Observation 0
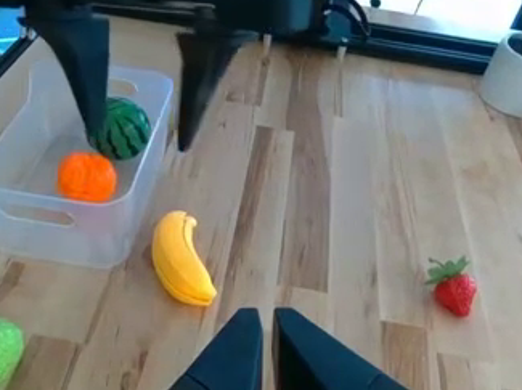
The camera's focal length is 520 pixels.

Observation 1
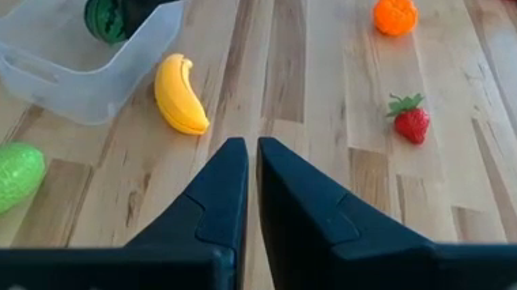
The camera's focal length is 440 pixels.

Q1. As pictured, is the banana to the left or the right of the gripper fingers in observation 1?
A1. left

